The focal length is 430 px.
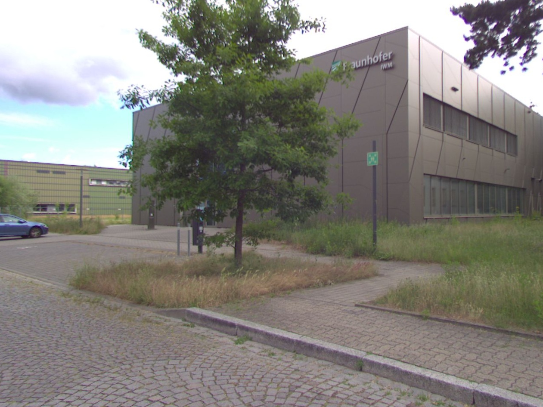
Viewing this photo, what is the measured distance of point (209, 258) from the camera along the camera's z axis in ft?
47.1

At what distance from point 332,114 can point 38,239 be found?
22.9 metres

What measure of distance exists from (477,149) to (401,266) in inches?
723

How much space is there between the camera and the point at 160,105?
31.5 feet

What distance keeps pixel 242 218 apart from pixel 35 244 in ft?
58.9

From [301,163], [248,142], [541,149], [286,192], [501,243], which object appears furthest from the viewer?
[541,149]

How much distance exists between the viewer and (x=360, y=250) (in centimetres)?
1323

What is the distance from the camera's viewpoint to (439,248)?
41.5ft

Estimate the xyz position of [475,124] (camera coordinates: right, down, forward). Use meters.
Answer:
(13.18, -4.92, 26.69)

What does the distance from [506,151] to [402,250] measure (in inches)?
912

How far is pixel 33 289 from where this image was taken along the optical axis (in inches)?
381

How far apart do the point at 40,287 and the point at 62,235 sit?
21882 millimetres

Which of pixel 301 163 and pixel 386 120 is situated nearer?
pixel 301 163

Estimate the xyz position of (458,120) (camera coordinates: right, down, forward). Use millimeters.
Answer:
(11117, -4805, 24586)

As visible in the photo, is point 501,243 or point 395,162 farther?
point 395,162

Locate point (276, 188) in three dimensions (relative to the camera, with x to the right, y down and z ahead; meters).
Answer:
(0.11, -0.31, 9.42)

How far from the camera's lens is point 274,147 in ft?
26.2

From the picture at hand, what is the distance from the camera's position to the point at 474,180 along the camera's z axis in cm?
2582

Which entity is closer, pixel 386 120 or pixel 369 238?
pixel 369 238

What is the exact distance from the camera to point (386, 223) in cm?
1783

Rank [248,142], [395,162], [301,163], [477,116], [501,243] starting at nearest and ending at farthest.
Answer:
1. [248,142]
2. [301,163]
3. [501,243]
4. [395,162]
5. [477,116]

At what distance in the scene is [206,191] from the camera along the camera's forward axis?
28.2 feet

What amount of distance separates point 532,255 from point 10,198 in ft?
254
